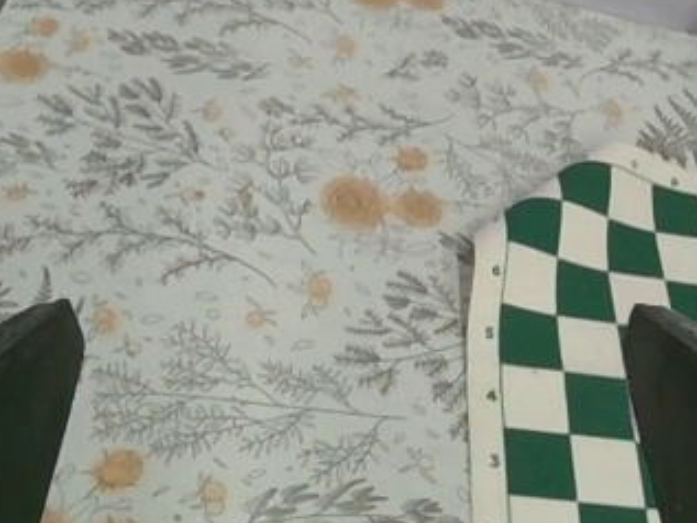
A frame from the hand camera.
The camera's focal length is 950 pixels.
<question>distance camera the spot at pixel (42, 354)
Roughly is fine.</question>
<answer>About 13 cm</answer>
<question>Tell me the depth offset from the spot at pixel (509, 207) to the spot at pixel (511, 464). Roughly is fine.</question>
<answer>About -10 cm</answer>
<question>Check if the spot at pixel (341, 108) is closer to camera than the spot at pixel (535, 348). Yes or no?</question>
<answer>No</answer>
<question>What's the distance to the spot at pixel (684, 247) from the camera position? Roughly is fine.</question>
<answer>About 60 cm</answer>
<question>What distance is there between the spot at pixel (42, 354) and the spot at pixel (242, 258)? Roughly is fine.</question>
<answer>About 40 cm</answer>
